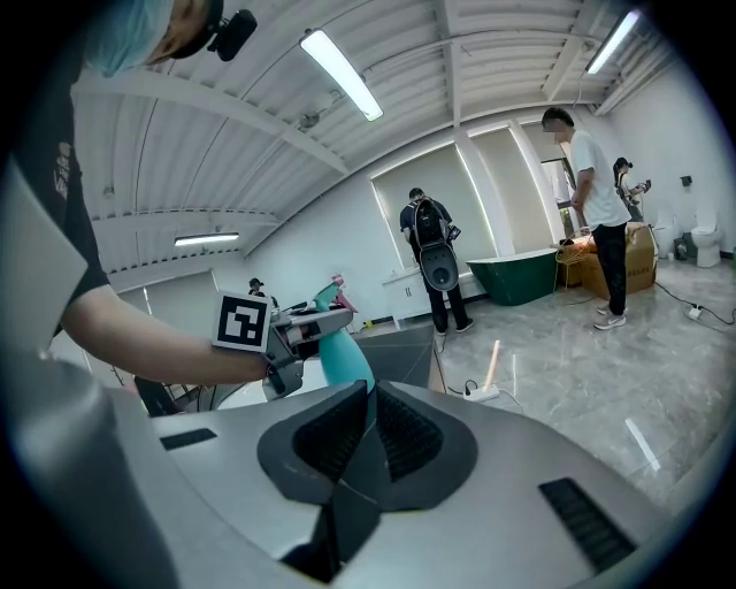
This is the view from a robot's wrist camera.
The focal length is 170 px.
So how far away from us is the bottle at pixel 339,352 in this picture? A rough figure will do.
0.3 metres
When you look at this photo, can you tell me which of the two, point 442,174 or point 359,372, is positioned farther away from the camera that took it?
Point 442,174
Guess how far point 369,229 is from the lens. A rough figure will do.
3.0 metres
Is point 427,211 set back farther from the camera than point 332,209?
No
Find the distance between point 497,262 and the camera. A rough figure will do.
1.8 metres
Let me check the distance from the bottle at pixel 339,352 to point 497,262. A rough figure will do.
2.2 metres
How far back from the lens is point 311,242? A rough figure will do.
3.4 metres
